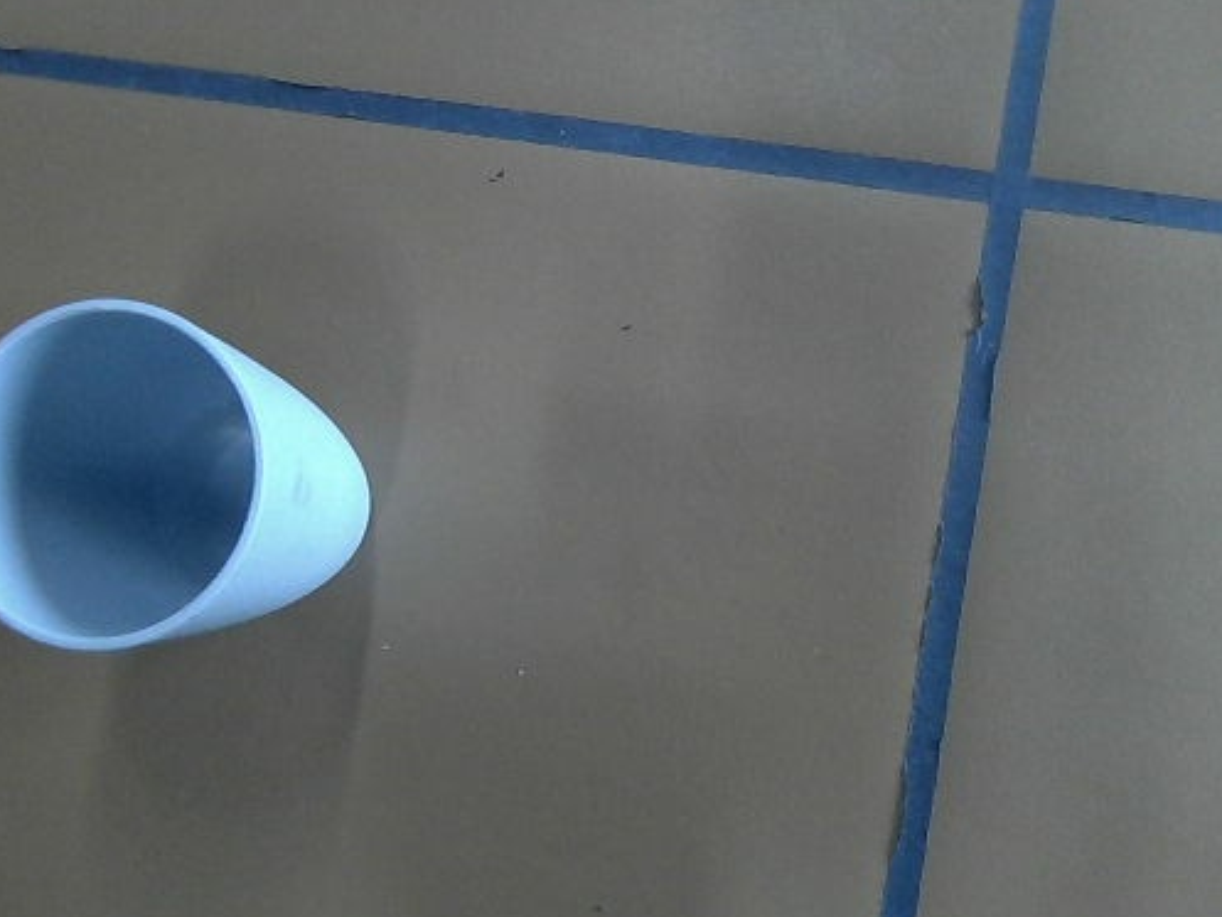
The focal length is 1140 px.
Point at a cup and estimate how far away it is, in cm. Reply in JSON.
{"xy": [141, 488], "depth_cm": 33.6}
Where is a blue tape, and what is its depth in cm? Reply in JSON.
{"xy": [1019, 119], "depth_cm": 35.1}
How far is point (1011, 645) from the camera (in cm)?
33.6
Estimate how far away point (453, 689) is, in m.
0.349
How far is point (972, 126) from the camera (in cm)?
35.2
